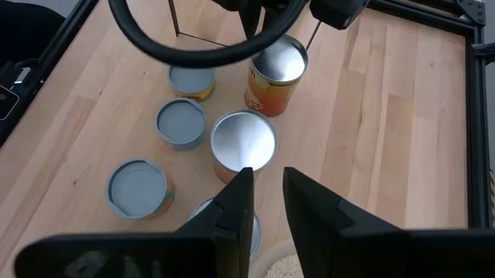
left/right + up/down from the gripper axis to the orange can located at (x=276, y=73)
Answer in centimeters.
Right by 1.9 cm, up by 2.5 cm
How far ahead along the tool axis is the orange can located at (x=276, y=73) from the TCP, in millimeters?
195 mm
